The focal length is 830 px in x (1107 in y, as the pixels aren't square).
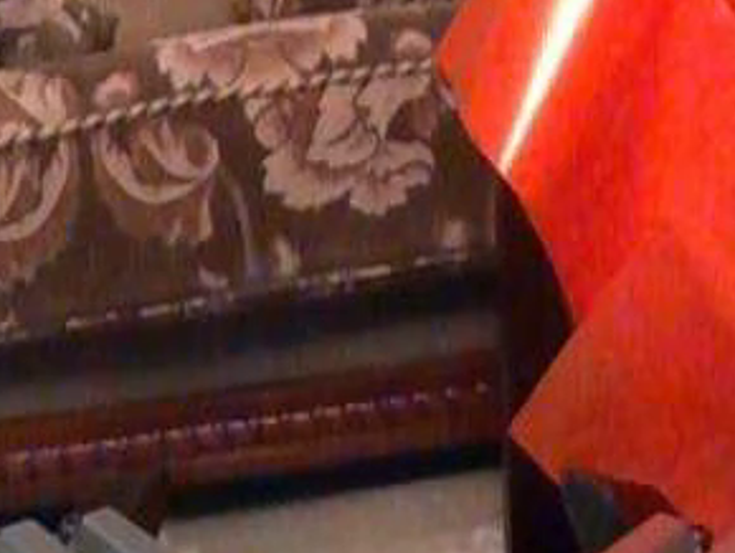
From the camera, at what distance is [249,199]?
876mm

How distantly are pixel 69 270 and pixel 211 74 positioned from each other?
219 mm

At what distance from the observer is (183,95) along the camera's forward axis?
34.33 inches

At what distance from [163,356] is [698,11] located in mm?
870

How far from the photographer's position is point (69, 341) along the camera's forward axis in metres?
0.98

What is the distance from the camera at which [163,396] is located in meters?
1.01

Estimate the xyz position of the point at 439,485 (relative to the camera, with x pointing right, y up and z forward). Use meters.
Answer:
(0.094, -0.207, 1.117)

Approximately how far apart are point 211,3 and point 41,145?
83.6 cm

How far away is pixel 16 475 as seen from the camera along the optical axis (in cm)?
99.5

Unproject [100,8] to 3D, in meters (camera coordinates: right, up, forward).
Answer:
(-0.537, 0.402, 1.599)

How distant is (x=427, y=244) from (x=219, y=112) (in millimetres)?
248

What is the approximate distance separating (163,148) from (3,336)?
0.23 meters

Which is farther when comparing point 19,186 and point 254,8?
point 254,8

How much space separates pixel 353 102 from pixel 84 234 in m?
0.31

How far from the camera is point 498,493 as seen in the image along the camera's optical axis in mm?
1089

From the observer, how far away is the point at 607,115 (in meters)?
0.21

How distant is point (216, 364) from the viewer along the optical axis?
1.01 meters

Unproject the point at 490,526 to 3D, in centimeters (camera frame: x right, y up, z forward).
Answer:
(15.0, -23.0, 104.4)

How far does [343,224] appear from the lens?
88.7 cm
